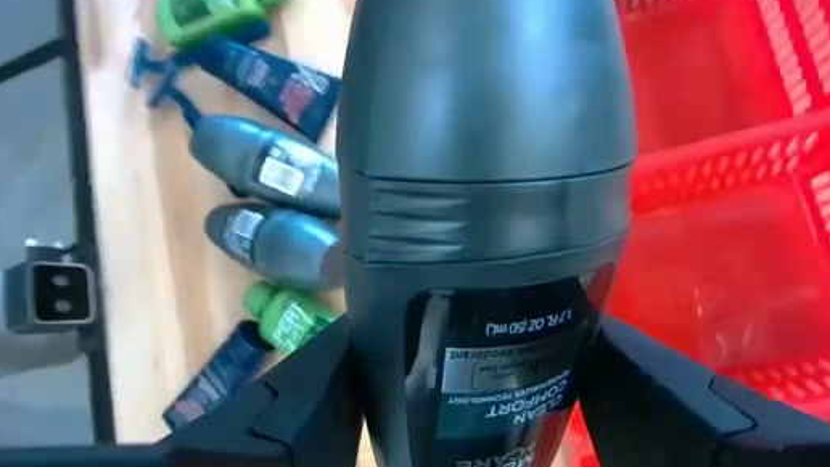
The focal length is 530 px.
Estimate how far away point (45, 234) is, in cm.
161.3
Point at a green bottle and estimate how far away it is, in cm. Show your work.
Position in the image: (291, 314)
Edge pixels: (267, 340), (299, 293)
Size in pixels = sqrt((299 - 267)**2 + (340 - 293)**2) = 57 px
True size ~ 3.4 cm
Depth = focal length * true size / size in pixels = 530 * 3.4 / 57 = 31.6 cm
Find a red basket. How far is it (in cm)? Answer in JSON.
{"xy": [745, 42], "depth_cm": 27.5}
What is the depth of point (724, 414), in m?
0.06
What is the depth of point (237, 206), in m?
0.34
